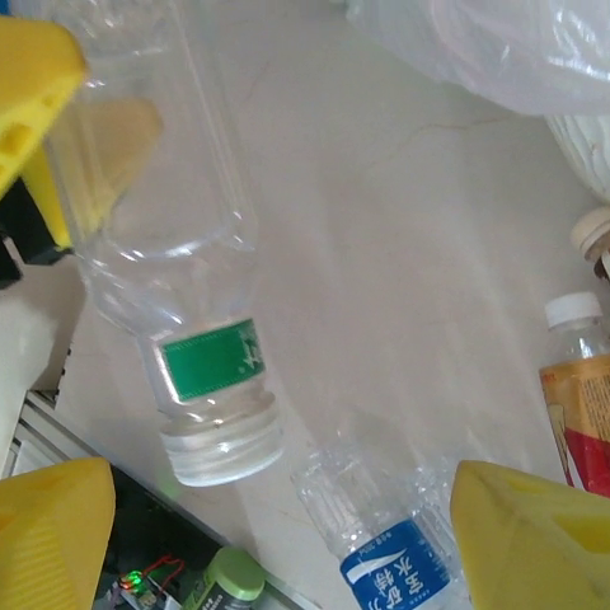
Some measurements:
Please estimate the fingertips' distance from the blue-labelled bottle at (x=386, y=566). Measure in millimeters. Spell it out.
=> two hundred seventy-five millimetres
